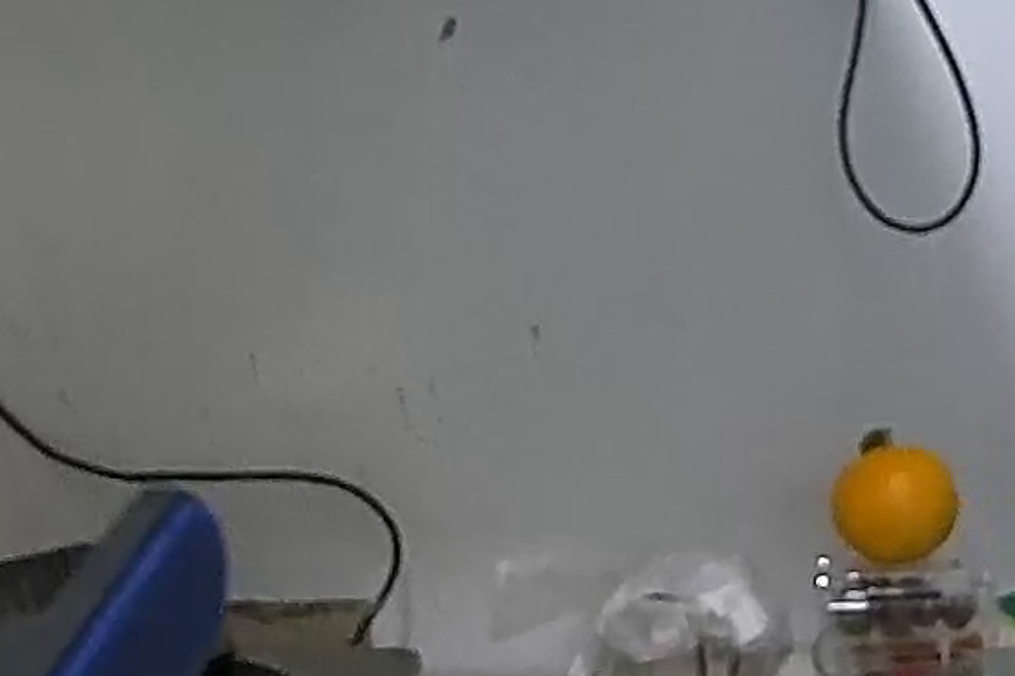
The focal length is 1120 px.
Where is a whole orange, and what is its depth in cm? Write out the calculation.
Pixel: (899, 505)
Edges: (867, 559), (922, 448)
Apparent size = sqrt((922 - 867)^2 + (559 - 448)^2) = 124 px
Real size: about 9.0 cm
Depth = focal length * real size / apparent size = 1120 * 9.0 / 124 = 81.3 cm
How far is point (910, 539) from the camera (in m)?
0.756
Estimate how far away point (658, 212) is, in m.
0.882
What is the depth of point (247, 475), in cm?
83.1
